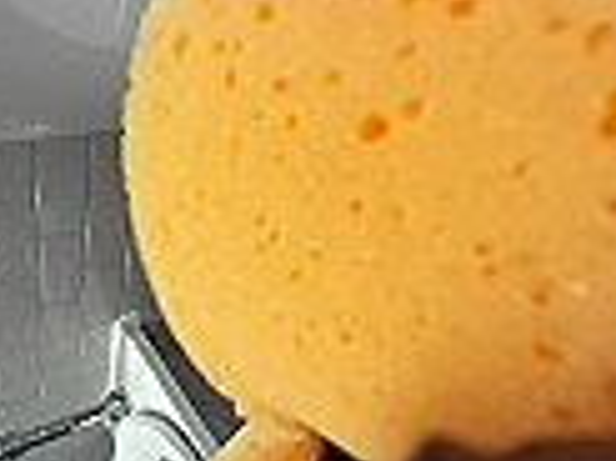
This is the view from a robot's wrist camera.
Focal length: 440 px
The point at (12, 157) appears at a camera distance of 650 mm.
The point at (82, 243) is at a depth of 792 mm.
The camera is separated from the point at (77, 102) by 543 mm.
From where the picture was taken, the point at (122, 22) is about 526 mm away.
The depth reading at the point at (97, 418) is 896 mm.
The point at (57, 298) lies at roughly 818 mm from the camera.
